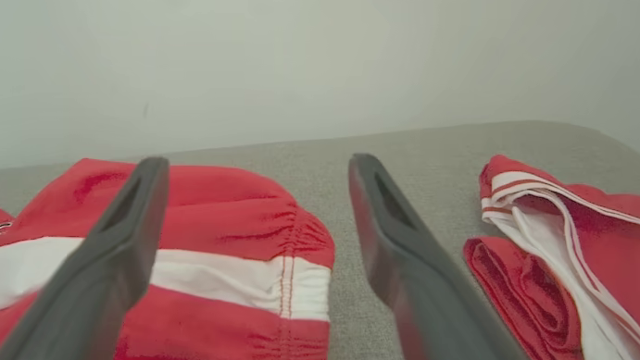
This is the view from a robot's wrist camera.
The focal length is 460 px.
Which of these is closer to the viewer: the garment located at <237, 335> or the spot at <287, 128>?
Answer: The garment located at <237, 335>.
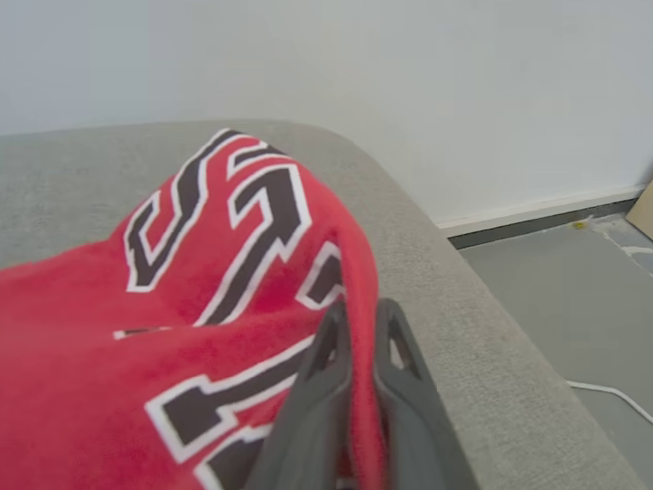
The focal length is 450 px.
Which of these is closer to the viewer: the spot at <237, 97> or the spot at <4, 16>?
Answer: The spot at <4, 16>.
